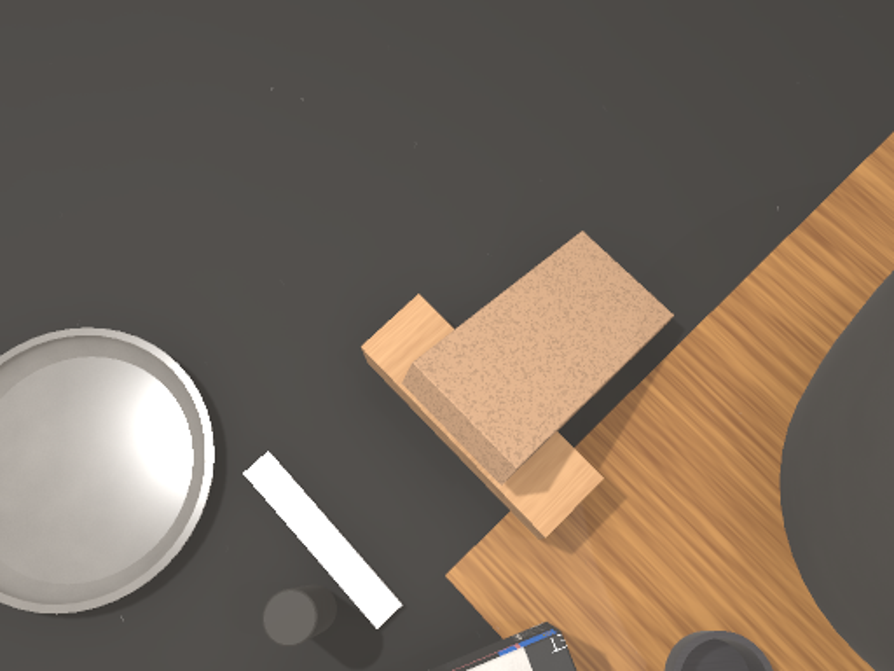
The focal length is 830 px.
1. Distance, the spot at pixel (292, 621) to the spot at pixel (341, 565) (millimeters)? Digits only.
60
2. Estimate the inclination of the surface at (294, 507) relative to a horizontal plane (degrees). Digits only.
0
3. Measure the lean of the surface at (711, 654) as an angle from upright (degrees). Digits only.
90
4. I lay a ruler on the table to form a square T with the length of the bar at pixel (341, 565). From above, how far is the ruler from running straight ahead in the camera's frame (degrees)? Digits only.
47
